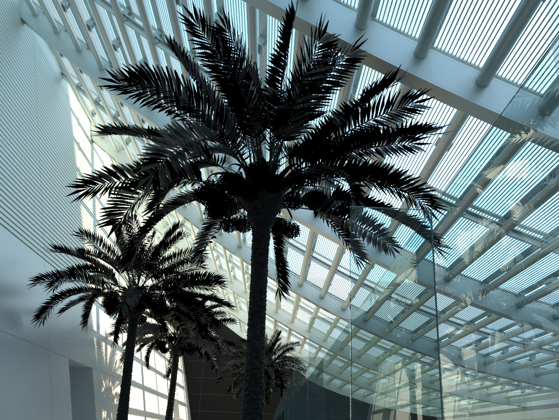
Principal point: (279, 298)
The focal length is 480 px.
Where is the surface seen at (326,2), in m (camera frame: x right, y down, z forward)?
(0.70, -4.36, 7.02)

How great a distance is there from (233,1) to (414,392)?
8294 millimetres

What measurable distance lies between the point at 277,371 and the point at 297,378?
651 inches

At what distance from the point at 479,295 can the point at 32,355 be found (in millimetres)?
11476

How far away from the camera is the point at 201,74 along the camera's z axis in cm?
641

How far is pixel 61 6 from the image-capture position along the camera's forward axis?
12.6m

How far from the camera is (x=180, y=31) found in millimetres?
9568

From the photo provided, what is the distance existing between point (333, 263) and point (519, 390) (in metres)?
13.2

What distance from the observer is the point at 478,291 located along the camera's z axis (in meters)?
2.23

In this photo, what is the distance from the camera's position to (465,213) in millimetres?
2415

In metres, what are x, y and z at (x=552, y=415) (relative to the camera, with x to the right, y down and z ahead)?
(0.92, 0.40, 1.61)

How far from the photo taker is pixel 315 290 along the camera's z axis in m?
18.5

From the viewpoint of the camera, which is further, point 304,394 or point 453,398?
point 304,394

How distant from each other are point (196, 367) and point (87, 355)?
70.2 feet

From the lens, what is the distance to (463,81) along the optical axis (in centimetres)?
670

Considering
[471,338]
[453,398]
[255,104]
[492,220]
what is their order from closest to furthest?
[492,220] < [471,338] < [453,398] < [255,104]

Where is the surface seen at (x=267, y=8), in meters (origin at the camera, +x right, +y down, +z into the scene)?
(-0.18, -4.34, 7.13)

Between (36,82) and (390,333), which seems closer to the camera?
(390,333)

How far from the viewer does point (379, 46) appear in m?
6.82

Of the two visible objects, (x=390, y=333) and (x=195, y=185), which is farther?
(x=195, y=185)

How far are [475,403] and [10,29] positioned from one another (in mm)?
16143

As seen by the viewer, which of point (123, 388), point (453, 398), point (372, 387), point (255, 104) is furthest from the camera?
point (123, 388)

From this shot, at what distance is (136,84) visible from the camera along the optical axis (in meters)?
5.15
